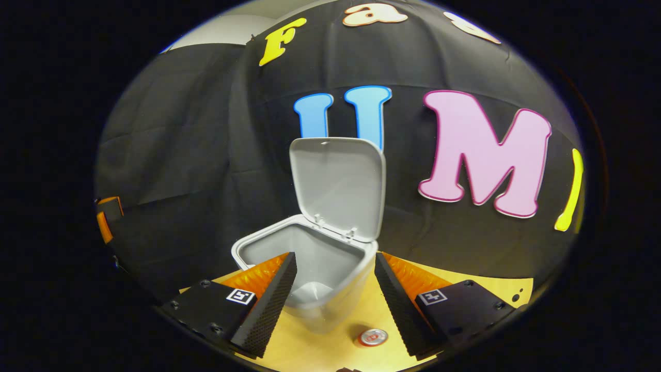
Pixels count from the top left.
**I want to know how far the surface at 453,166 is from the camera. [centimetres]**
31.5 cm.

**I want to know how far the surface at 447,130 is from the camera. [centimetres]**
29.4 cm.

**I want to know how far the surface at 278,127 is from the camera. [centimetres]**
66.4 cm.

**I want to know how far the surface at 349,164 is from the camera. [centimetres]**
24.8 cm.

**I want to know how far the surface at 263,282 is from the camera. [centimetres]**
8.9 cm.

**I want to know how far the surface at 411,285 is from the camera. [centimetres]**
8.4 cm.

